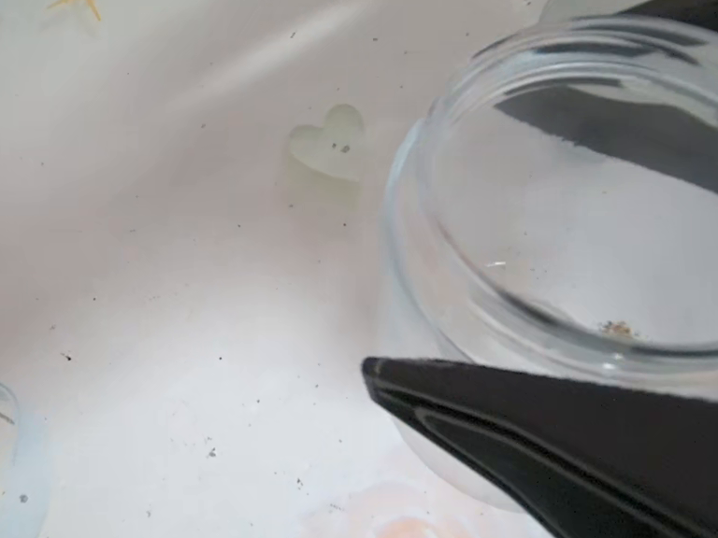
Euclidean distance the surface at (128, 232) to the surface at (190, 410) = 7.4 centimeters
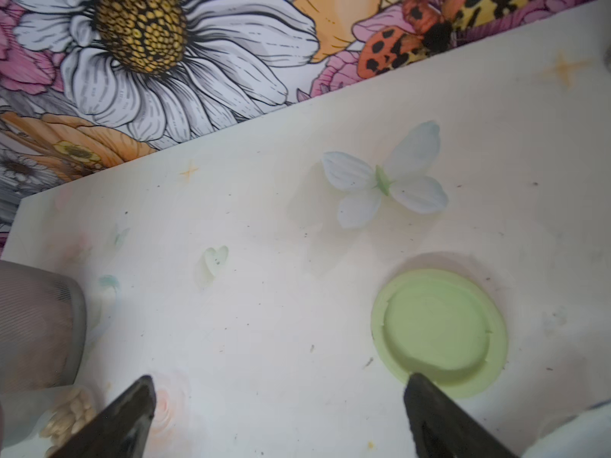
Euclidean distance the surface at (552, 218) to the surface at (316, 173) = 17.8 centimeters
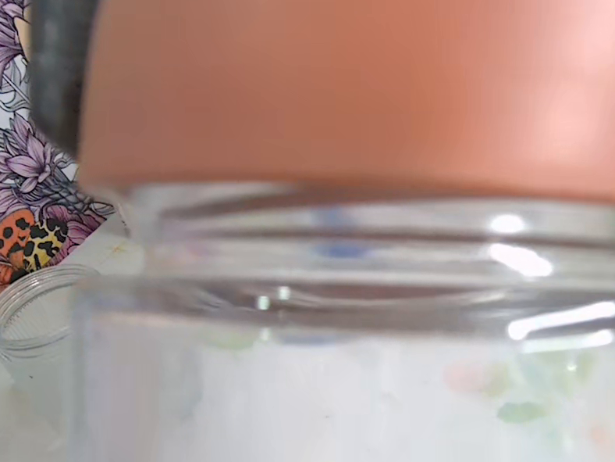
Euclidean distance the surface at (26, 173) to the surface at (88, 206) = 9.3 centimeters
